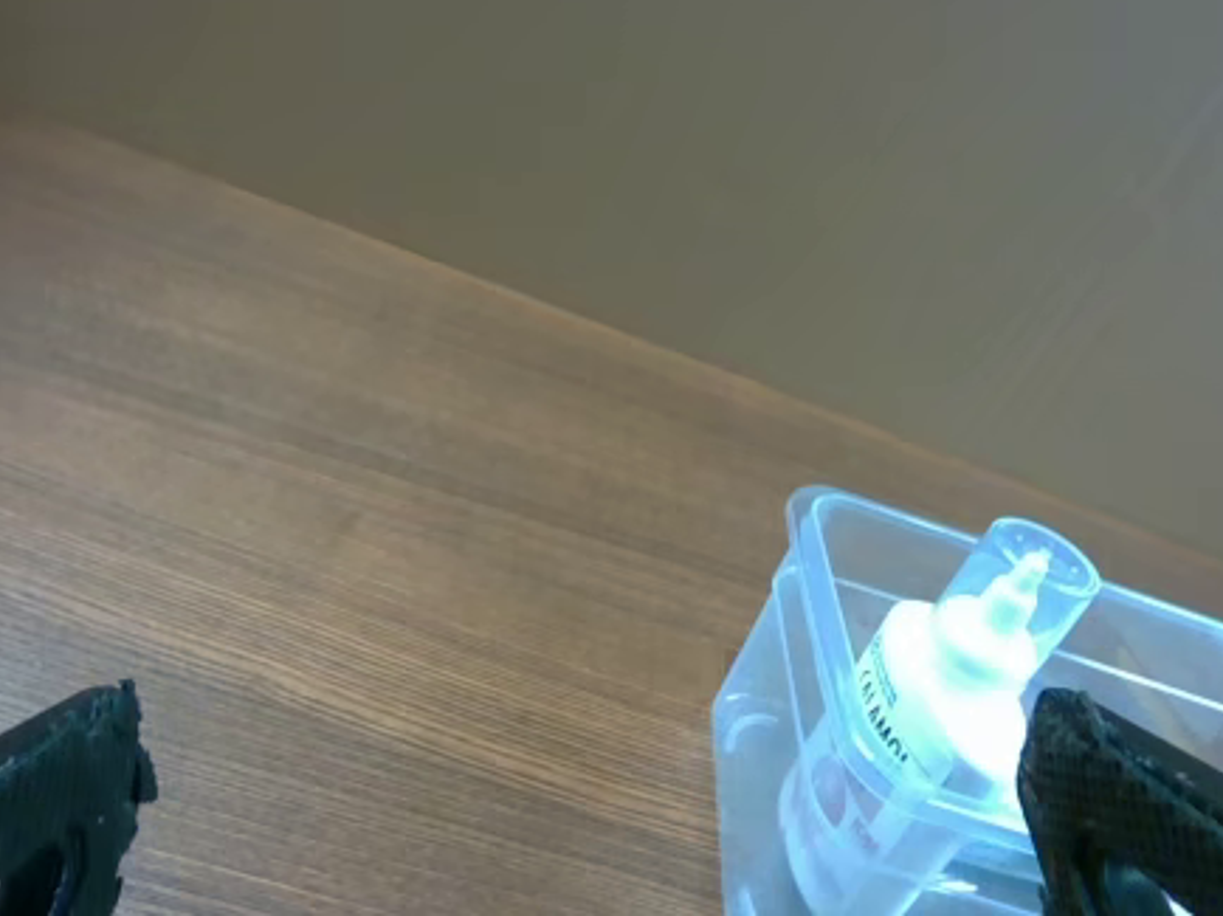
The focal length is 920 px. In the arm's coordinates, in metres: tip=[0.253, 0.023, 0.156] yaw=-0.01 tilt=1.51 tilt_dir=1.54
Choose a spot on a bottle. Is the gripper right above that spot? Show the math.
Bottle: pixel (914, 737)
Where the gripper would land: below the image
Offset right in the image ≈ 0.120 m
Offset up in the image ≈ 0.100 m
Image right, in the arm's axes = (cos(yaw), sin(yaw)) = (cos(-0.01), sin(-0.01)) = (1.000, -0.010)
Image up, in the arm's axes = (-sin(yaw), cos(yaw)) = (0.010, 1.000)
Move = offset right * image right + offset up * image up = 0.120 * (1.000, -0.010) + 0.100 * (0.010, 1.000) = (0.121, 0.099) m
Goal = tip + move = (0.253, 0.023) + (0.121, 0.099) = (0.374, 0.122) m
Length of the move = sqrt(0.121^2 + 0.099^2) = 0.156 m
Lined up (within 0.02 m)? 0.156 >= 0.02, so no
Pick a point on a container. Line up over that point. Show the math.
Container: pixel (1201, 680)
Where the gripper would land: below the image
Offset right in the image ≈ 0.270 m
Offset up in the image ≈ 0.175 m
Image right, in the arm's axes = (cos(yaw), sin(yaw)) = (cos(-0.01), sin(-0.01)) = (1.000, -0.010)
Image up, in the arm's axes = (-sin(yaw), cos(yaw)) = (0.010, 1.000)
Move = offset right * image right + offset up * image up = 0.270 * (1.000, -0.010) + 0.175 * (0.010, 1.000) = (0.272, 0.172) m
Goal = tip + move = (0.253, 0.023) + (0.272, 0.172) = (0.525, 0.195) m
Length of the move = sqrt(0.272^2 + 0.172^2) = 0.322 m
Lined up before moving (within 0.02 m)? 0.322 >= 0.02, so no
